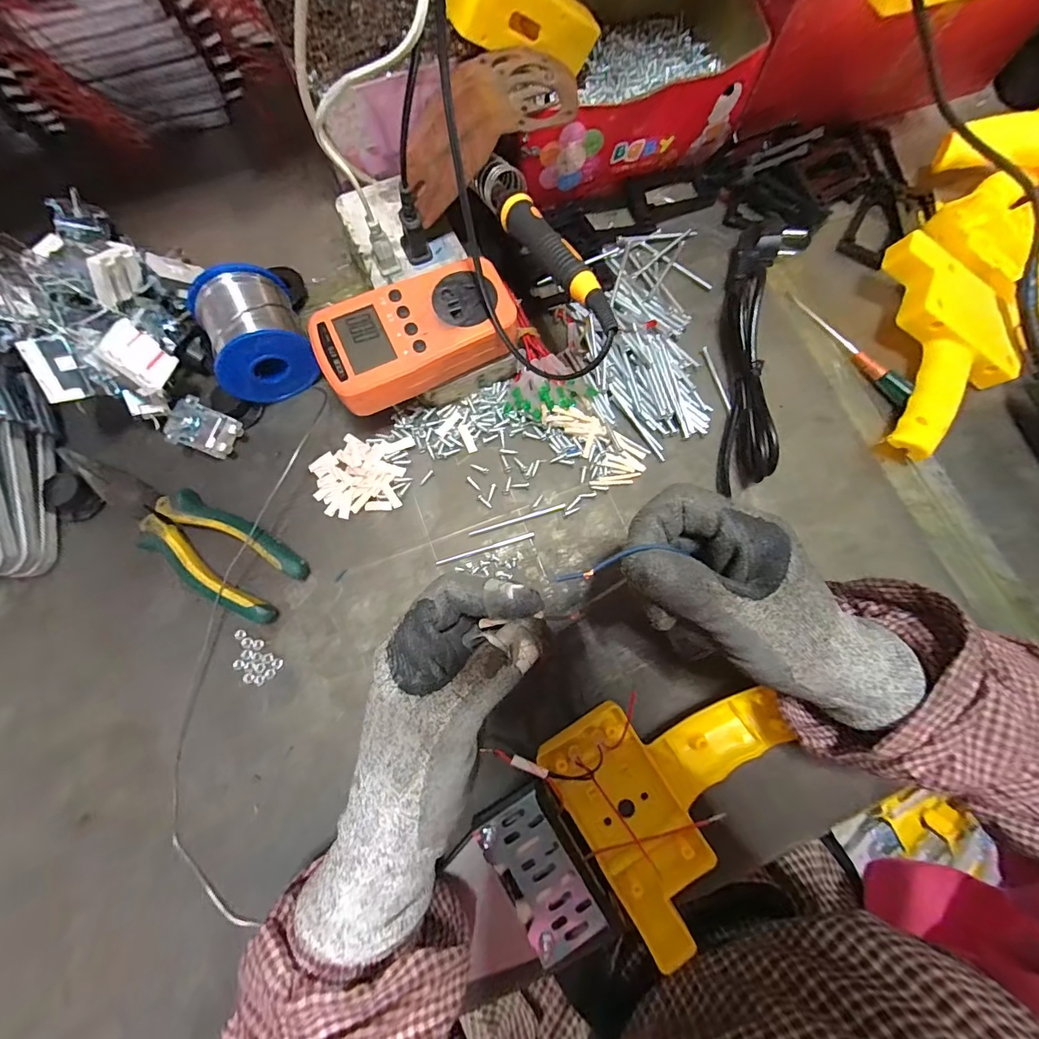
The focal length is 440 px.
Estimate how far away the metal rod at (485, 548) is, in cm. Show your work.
Opposite edges: (436, 565), (535, 534)
Physical span across the view ≈ 7.4 cm
Span in the image = √((535 − 436)² + (565 − 534)²) = 104 px
Depth = focal length × physical span / span in the image = 440 × 7.4 / 104 = 31.3 cm
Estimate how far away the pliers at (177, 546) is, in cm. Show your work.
Opposite edges: (74, 472), (272, 605)
Physical span across the view ≈ 16.3 cm
Span in the image = √((272 − 74)² + (605 − 472)²) = 239 px
Depth = focal length × physical span / span in the image = 440 × 16.3 / 239 = 30.0 cm
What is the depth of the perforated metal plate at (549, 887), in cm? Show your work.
Opposite edges: (502, 808), (583, 947)
Physical span across the view ≈ 9.0 cm
Span in the image = √((583 − 502)² + (947 − 808)²) = 161 px
Depth = focal length × physical span / span in the image = 440 × 9.0 / 161 = 24.6 cm
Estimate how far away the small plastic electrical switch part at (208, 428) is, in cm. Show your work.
Opposite edges: (168, 414), (234, 450)
Physical span across the view ≈ 5.4 cm
Span in the image = √((234 − 168)² + (450 − 414)²) = 75 px
Depth = focal length × physical span / span in the image = 440 × 5.4 / 75 = 31.7 cm
